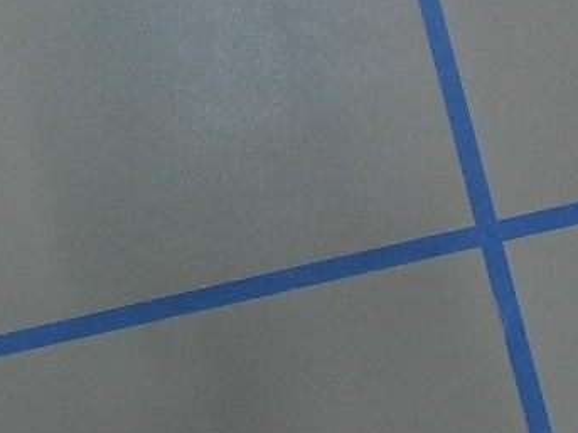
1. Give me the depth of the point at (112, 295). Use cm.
Somewhere near 36.1 centimetres.
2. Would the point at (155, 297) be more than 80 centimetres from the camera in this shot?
no
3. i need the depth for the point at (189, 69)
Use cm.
The depth is 38.4 centimetres.
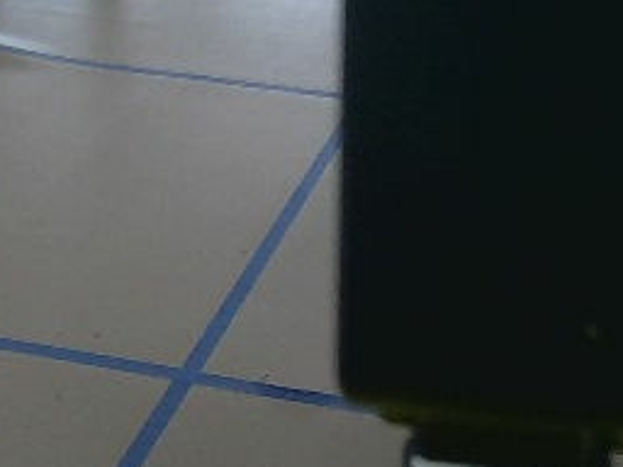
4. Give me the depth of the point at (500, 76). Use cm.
Somewhere near 10.2 centimetres.
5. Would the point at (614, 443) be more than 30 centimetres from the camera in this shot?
no
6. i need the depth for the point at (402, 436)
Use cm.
The depth is 52.4 centimetres.
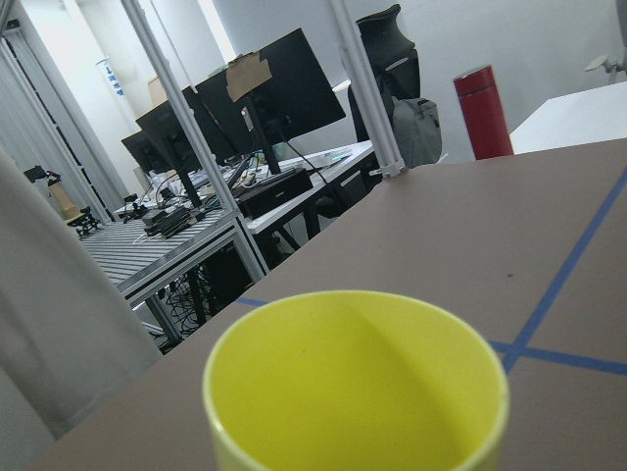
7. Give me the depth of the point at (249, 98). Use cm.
Somewhere near 141.3 centimetres.
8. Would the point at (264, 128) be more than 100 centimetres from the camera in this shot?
yes
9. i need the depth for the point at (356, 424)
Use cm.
The depth is 15.3 centimetres.
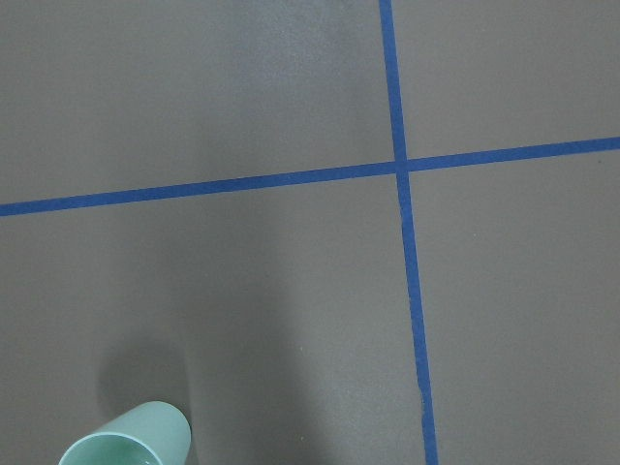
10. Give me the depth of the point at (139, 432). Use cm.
Somewhere near 29.6 centimetres.
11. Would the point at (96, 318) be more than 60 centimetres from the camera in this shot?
no
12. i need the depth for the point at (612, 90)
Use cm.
The depth is 36.3 centimetres.
